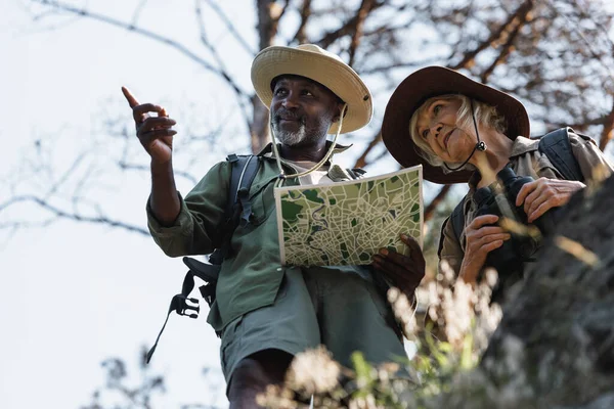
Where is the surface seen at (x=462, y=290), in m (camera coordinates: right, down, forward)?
(0.45, 0.25, 2.68)

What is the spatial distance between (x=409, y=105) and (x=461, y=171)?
0.42 metres

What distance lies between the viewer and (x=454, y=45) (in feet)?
31.8

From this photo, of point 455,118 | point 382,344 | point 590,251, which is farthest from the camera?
point 455,118

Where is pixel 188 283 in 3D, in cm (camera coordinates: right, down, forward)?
(-51, 34, 405)

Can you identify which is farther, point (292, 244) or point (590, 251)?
point (292, 244)

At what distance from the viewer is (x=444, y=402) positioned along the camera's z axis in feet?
6.44

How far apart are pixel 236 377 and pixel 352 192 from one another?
0.82m

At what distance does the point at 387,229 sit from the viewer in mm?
3670

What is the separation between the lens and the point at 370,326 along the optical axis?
3646 mm

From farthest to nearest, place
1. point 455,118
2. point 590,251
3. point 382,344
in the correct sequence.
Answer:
point 455,118, point 382,344, point 590,251

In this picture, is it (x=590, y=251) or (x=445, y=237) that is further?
(x=445, y=237)

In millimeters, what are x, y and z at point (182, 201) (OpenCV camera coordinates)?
(-513, -11, 3840)

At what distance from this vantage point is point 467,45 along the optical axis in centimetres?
959

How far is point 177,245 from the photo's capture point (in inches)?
151

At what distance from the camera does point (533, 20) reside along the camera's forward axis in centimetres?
929

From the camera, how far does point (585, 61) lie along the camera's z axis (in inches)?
342

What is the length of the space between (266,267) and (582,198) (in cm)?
177

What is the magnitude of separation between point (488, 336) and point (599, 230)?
54 centimetres

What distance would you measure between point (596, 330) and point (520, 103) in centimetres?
266

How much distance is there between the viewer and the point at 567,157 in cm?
392

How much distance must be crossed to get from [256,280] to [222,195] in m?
0.63
